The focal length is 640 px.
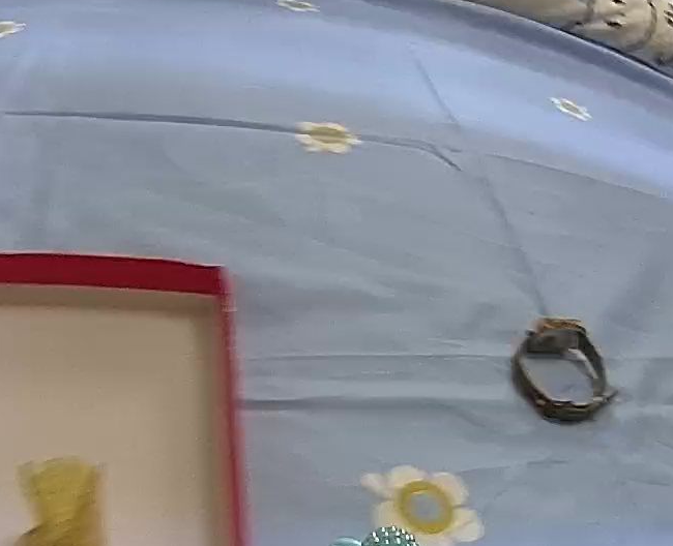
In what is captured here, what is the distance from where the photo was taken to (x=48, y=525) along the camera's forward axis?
0.175 metres

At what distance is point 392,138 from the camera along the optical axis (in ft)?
1.605

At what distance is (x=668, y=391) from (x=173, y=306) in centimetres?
28.9

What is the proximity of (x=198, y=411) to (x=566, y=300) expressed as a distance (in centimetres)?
24.5

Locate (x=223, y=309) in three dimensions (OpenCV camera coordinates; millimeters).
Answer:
(-51, 15, 285)

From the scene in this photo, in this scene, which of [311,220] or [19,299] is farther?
[311,220]

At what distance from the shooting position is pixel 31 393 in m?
0.247

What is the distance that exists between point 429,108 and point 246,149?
19.7cm

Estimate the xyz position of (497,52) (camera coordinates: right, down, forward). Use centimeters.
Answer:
(19.0, -28.4, 74.9)

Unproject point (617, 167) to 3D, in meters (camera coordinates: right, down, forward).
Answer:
(0.270, -0.117, 0.584)

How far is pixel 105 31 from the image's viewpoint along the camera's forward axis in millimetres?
545

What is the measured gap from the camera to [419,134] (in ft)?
1.662

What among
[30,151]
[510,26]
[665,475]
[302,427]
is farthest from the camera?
[510,26]

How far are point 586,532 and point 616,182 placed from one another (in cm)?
39.3

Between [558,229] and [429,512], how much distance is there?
27.7 cm

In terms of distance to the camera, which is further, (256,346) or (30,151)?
(30,151)

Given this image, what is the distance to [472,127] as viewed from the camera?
21.43 inches

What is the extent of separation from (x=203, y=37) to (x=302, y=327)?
0.374 metres

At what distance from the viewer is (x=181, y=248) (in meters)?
0.338

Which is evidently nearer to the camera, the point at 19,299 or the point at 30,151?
the point at 19,299

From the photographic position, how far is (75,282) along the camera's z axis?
0.952 ft

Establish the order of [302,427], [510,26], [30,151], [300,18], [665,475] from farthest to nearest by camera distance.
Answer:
[510,26], [300,18], [30,151], [665,475], [302,427]

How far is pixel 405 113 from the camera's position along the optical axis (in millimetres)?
531
